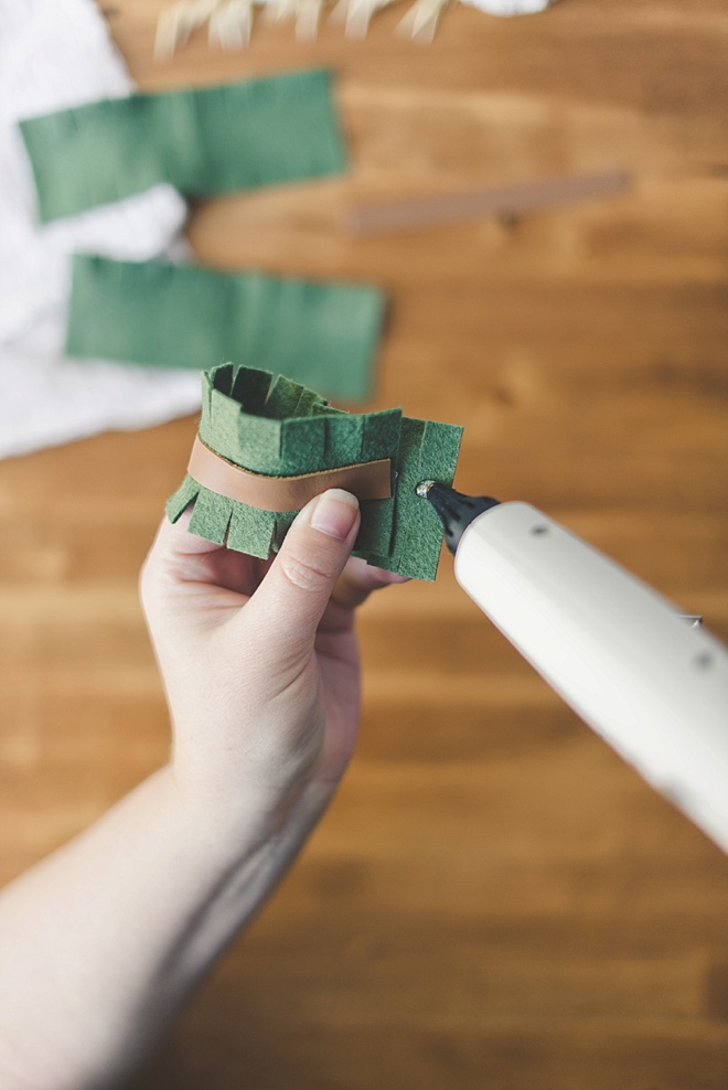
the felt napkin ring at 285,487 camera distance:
0.309 metres
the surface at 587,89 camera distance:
0.514 metres
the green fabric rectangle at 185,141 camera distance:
0.521 metres
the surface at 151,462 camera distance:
0.513 metres
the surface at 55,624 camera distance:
0.513 metres
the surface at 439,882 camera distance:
0.508 metres
